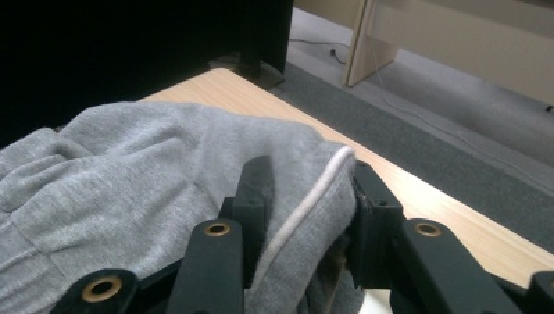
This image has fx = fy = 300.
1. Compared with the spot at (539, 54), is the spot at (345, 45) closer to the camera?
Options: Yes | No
No
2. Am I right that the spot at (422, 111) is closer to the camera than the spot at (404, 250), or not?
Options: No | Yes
No
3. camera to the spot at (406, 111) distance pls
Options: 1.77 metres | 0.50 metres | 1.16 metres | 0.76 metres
1.77 metres
